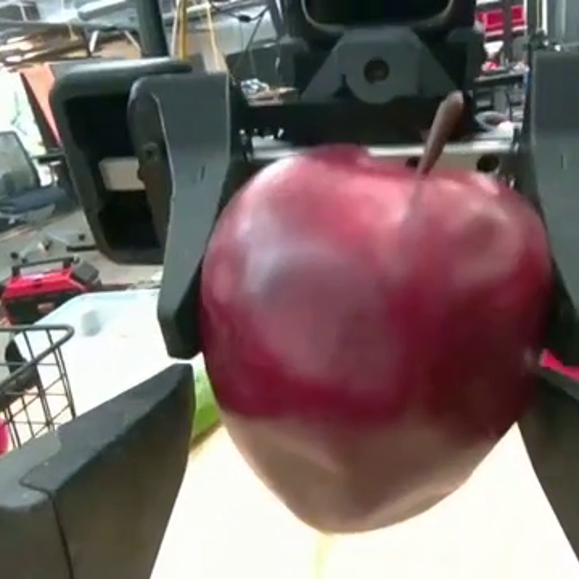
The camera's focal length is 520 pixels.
The width of the dark red apple at pixel x=378, y=279 is 57 mm.
